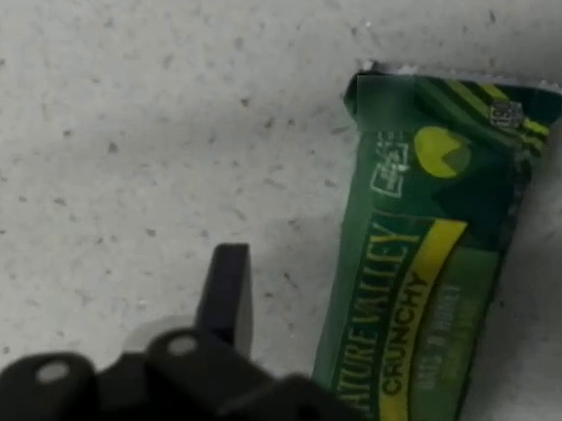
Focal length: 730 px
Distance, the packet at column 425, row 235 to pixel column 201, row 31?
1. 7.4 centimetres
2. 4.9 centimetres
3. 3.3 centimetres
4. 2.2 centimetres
1.
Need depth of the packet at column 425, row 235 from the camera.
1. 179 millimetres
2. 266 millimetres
1.
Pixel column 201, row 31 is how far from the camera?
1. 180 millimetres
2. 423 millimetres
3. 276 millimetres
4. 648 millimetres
1.
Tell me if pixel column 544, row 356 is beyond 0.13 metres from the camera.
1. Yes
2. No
1.
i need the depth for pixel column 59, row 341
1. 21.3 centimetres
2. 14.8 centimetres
1.
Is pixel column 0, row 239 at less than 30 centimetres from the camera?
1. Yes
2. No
1.
